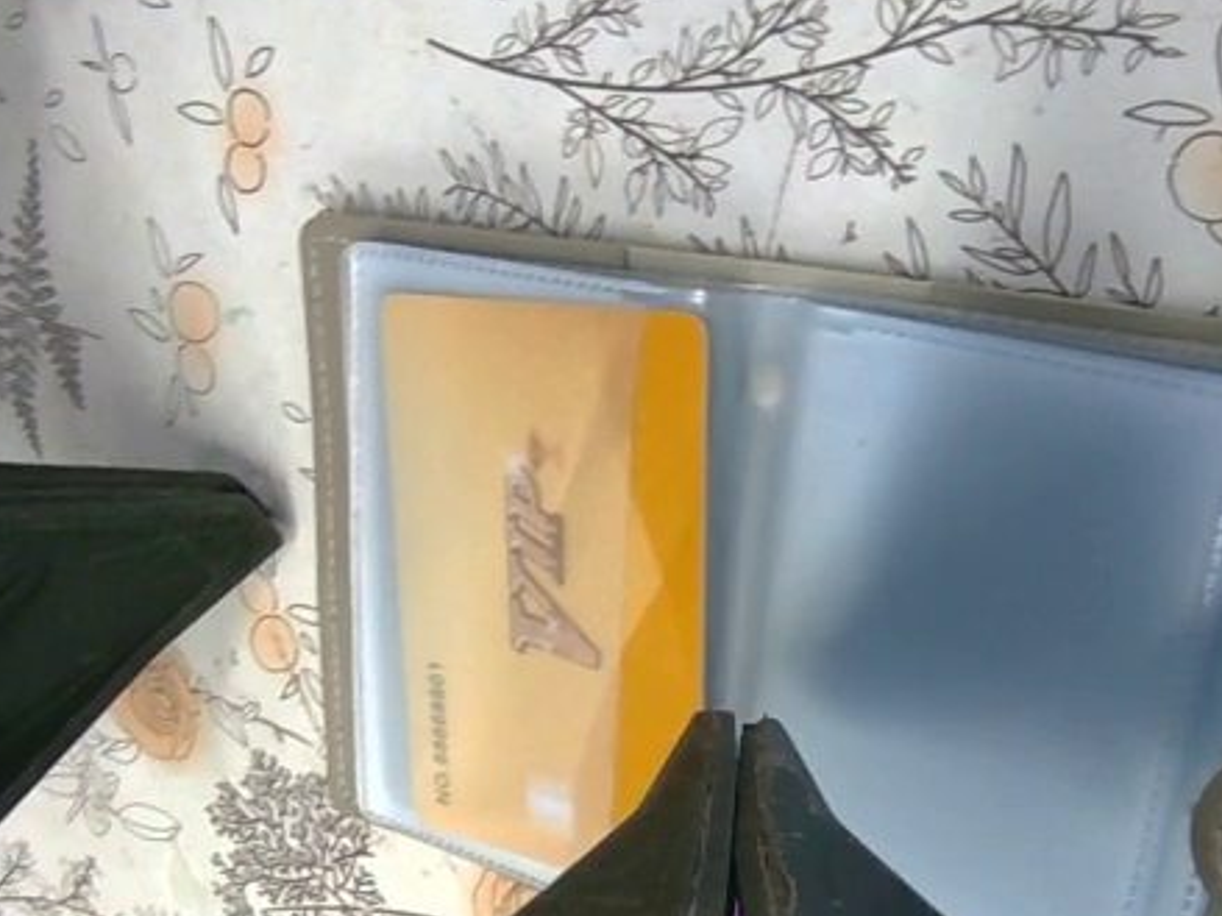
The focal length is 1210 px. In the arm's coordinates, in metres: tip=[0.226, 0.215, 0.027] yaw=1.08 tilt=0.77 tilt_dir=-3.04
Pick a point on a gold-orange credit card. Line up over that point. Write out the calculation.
Gold-orange credit card: at (541, 391)
Where the gripper would land: (815, 695)
Error right in the image ≈ -0.042 m
Error up in the image ≈ 0.041 m
Image right, in the arm's axes = (cos(yaw), sin(yaw)) = (cos(1.08), sin(1.08)) = (0.471, 0.882)
Image up, in the arm's axes = (-sin(yaw), cos(yaw)) = (-0.882, 0.471)
Move = error right * image right + error up * image up = -0.042 * (0.471, 0.882) + 0.041 * (-0.882, 0.471) = (-0.056, -0.018) m
Target = tip + move = (0.226, 0.215) + (-0.056, -0.018) = (0.170, 0.197) m
Distance to move = sqrt((-0.056)^2 + (-0.018)^2) = 0.059 m
Lined up already (within 0.02 m)? 0.059 >= 0.02, so no
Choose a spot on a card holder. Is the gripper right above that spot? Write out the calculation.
Card holder: at (1075, 513)
Where the gripper would land: (815, 695)
Error right in the image ≈ 0.034 m
Error up in the image ≈ 0.028 m
Image right, in the arm's axes = (cos(yaw), sin(yaw)) = (cos(1.08), sin(1.08)) = (0.471, 0.882)
Image up, in the arm's axes = (-sin(yaw), cos(yaw)) = (-0.882, 0.471)
Move = error right * image right + error up * image up = 0.034 * (0.471, 0.882) + 0.028 * (-0.882, 0.471) = (-0.009, 0.043) m
Target = tip + move = (0.226, 0.215) + (-0.009, 0.043) = (0.217, 0.258) m
Distance to move = sqrt((-0.009)^2 + 0.043^2) = 0.044 m
Lined up (within 0.02 m)? 0.044 >= 0.02, so no
